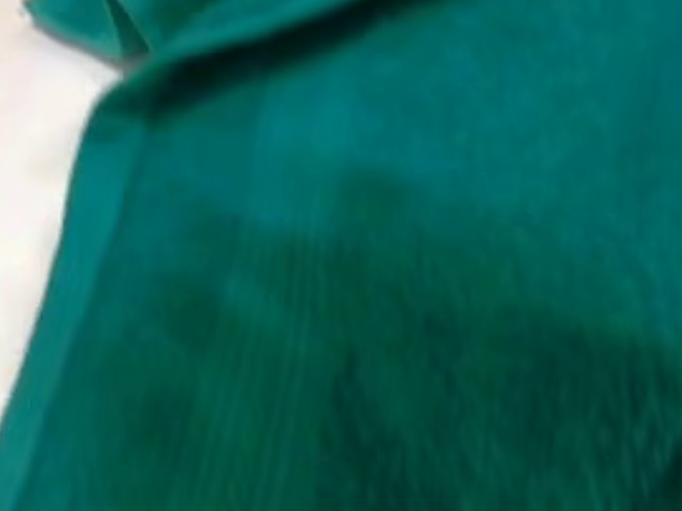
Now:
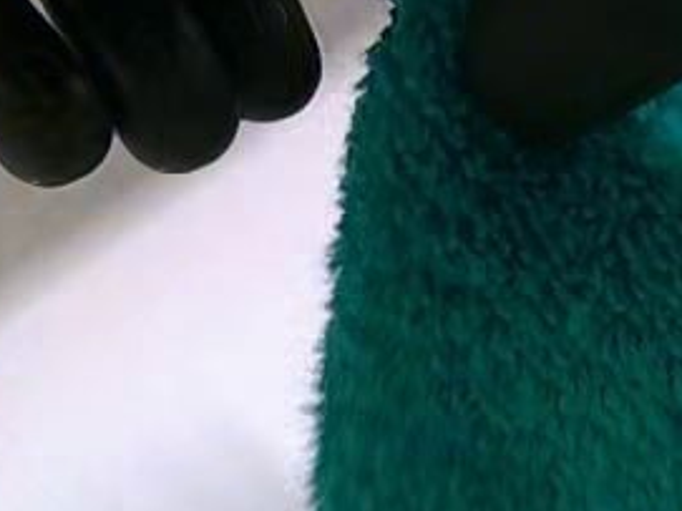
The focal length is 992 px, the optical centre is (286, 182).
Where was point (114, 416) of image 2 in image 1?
out of view
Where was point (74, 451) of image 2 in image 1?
out of view
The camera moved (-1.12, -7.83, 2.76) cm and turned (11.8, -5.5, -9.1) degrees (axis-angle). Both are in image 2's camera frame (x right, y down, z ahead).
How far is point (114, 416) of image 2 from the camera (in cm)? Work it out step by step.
Match in image 1: out of view, so can't triangulate
Depth ≈ 49.3 cm
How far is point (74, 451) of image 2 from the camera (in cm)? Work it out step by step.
Match in image 1: out of view, so can't triangulate
Depth ≈ 48.2 cm
